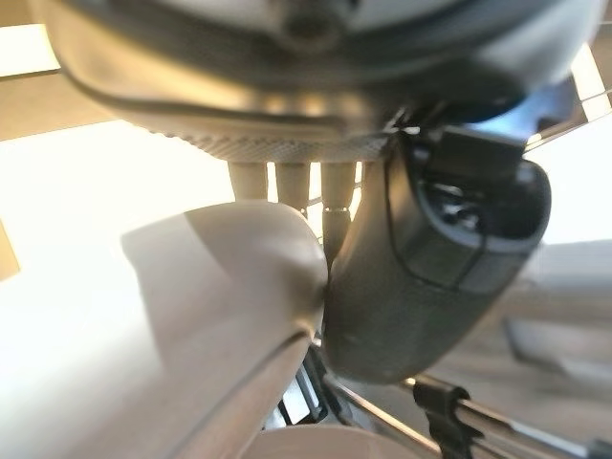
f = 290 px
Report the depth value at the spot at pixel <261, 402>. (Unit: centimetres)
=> 9.1
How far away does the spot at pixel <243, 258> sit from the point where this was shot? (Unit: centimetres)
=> 8.8
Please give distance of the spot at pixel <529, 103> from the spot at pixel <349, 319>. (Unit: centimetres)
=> 6.5
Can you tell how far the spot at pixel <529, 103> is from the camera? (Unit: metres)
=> 0.052
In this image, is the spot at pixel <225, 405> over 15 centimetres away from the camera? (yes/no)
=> No.
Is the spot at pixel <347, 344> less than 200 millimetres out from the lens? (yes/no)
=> Yes.
